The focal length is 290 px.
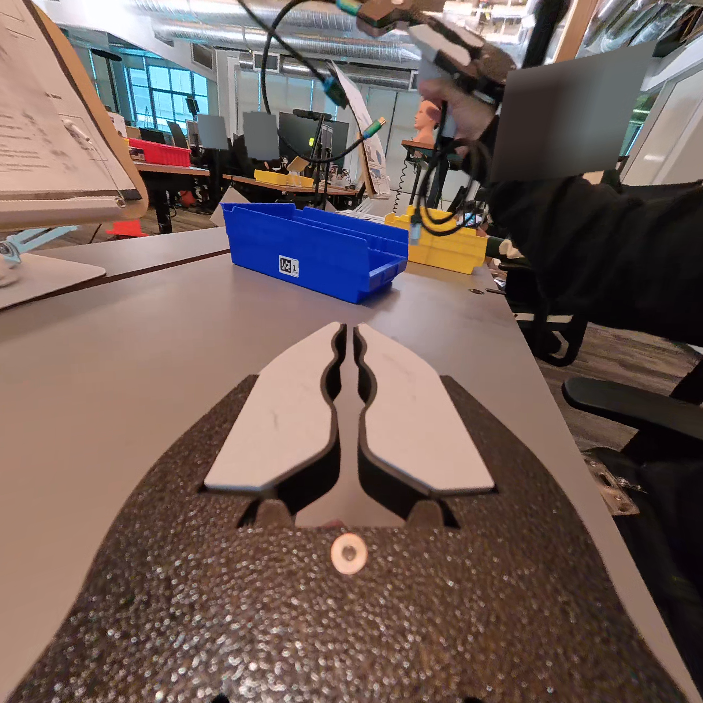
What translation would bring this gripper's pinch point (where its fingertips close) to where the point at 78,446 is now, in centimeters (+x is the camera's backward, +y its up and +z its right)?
(-4.7, -7.2, -17.6)

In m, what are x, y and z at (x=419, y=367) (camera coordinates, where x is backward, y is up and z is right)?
(-0.098, -0.005, 0.023)

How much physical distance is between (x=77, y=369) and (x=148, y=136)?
609.1cm

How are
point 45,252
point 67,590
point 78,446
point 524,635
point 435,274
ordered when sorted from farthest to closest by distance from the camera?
1. point 435,274
2. point 45,252
3. point 78,446
4. point 67,590
5. point 524,635

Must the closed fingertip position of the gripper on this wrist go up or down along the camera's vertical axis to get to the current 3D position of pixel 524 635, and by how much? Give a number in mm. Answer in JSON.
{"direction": "down", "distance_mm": 50}

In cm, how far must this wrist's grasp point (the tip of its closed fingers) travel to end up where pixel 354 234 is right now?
53.9

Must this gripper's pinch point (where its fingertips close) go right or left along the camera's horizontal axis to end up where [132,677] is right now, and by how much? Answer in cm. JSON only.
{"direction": "left", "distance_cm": 2.7}

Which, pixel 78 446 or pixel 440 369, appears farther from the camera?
pixel 440 369

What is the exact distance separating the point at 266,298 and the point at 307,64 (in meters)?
0.449

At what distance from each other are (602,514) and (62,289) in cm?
59.4

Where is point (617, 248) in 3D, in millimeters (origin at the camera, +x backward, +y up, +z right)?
(-378, 132, 341)

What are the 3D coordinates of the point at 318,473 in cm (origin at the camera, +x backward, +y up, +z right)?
(-6.9, -2.9, -0.8)

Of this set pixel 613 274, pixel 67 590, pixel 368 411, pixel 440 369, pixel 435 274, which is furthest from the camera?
pixel 435 274

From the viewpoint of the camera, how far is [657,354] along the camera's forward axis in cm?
258.9

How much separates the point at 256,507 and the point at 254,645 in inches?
0.90

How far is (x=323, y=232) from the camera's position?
438 mm

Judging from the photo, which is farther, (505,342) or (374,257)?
(374,257)

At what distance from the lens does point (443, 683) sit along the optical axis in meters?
0.037

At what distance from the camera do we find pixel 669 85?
337.1 cm

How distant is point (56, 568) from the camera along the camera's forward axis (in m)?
0.136

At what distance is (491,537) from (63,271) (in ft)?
1.862

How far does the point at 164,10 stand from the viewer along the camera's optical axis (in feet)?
15.752

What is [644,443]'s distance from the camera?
1.323ft

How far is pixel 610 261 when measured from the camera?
1.259ft

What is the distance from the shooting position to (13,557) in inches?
5.39

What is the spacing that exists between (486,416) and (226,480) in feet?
0.218

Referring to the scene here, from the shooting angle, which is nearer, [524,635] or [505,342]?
[524,635]
